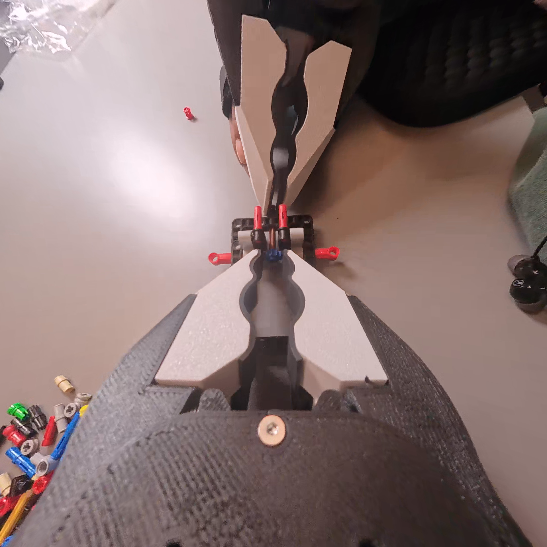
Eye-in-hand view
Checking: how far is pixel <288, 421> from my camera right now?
In this image, the depth of pixel <288, 421> is roughly 0.052m.
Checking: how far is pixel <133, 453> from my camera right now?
In this image, the depth of pixel <133, 453> is roughly 0.046m.
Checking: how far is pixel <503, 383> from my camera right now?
In this image, the depth of pixel <503, 383> is roughly 0.127m.
